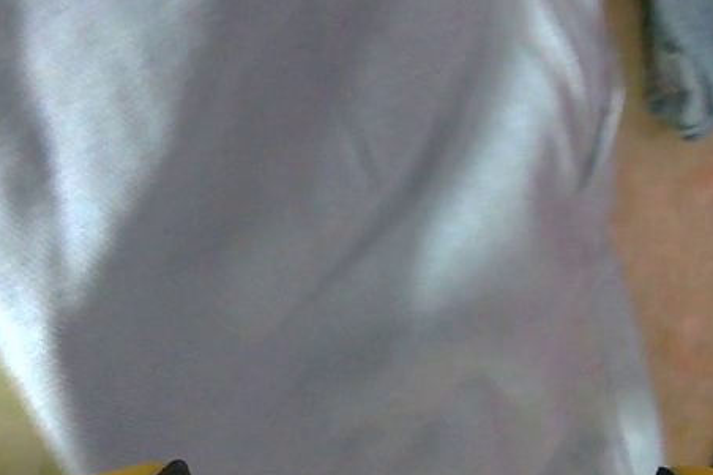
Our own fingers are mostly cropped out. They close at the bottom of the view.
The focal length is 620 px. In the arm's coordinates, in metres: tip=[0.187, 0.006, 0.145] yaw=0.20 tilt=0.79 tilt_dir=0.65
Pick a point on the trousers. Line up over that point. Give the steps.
Trousers: at (352, 280)
Going straight down, the gripper lands at: (163, 309)
Gap right in the image ≈ 0.070 m
Gap up in the image ≈ -0.003 m
Image right, in the arm's axes = (cos(yaw), sin(yaw)) = (cos(0.20), sin(0.20)) = (0.980, 0.199)
Image up, in the arm's axes = (-sin(yaw), cos(yaw)) = (-0.199, 0.980)
Move = gap right · image right + gap up · image up = 0.070 · (0.980, 0.199) + (-0.003) · (-0.199, 0.980) = (0.069, 0.011) m
New position = tip + move = (0.187, 0.006) + (0.069, 0.011) = (0.256, 0.017) m
Length of the move = √(0.069² + 0.011²) = 0.070 m
Already lined up (within 0.02 m)? 0.070 ≥ 0.02, so no
